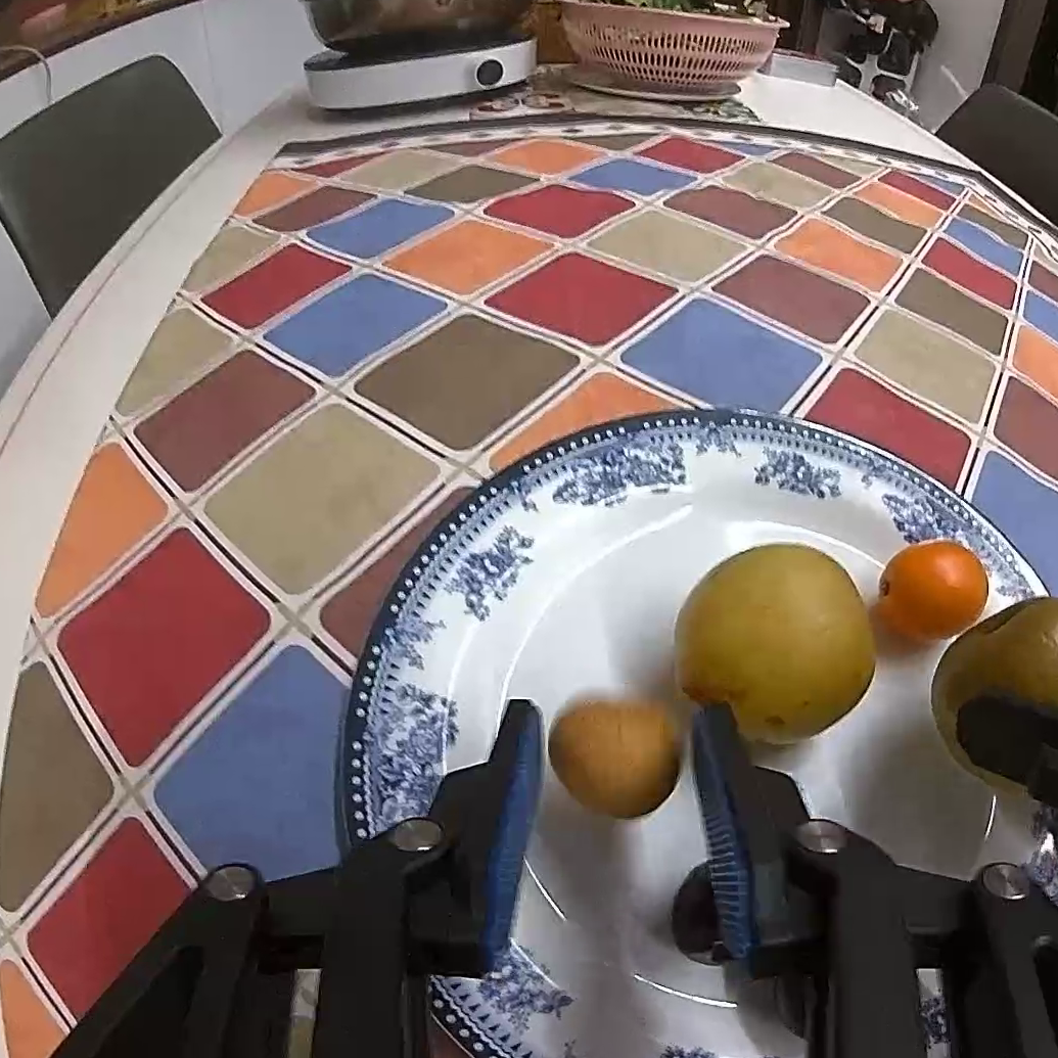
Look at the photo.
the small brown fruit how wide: 2.5 centimeters
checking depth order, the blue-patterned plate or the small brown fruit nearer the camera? the small brown fruit
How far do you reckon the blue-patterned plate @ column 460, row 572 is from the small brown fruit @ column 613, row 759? 8.4 centimeters
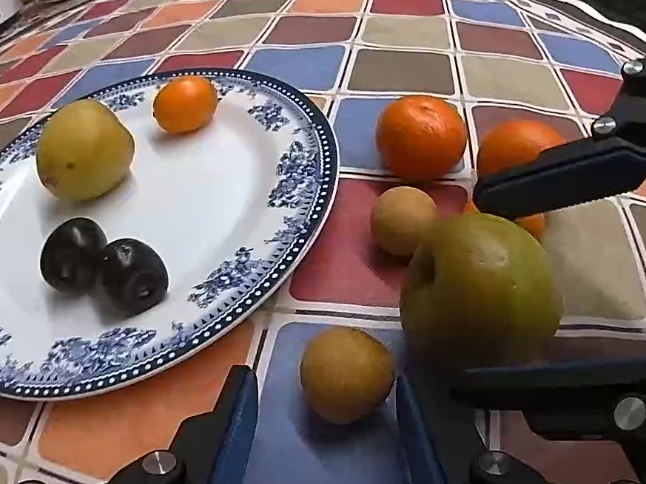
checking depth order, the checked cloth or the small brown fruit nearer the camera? the small brown fruit
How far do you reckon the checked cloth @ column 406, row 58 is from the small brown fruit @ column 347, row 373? 24.9 centimeters
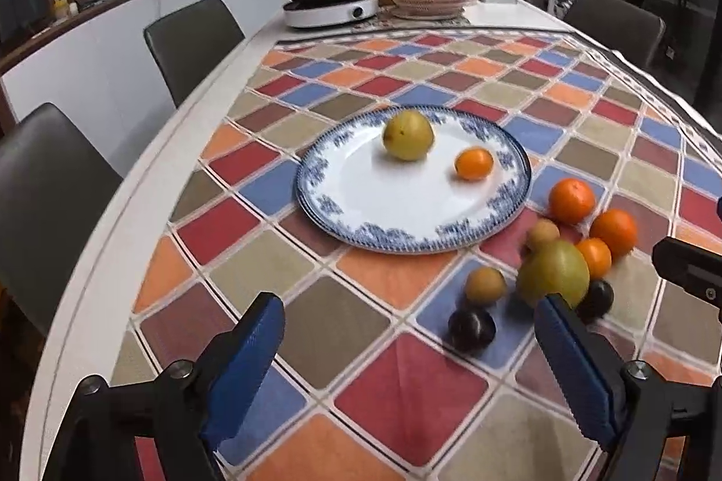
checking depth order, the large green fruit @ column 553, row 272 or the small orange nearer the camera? the large green fruit
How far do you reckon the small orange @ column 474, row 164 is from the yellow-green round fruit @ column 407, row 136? 6.6 centimeters
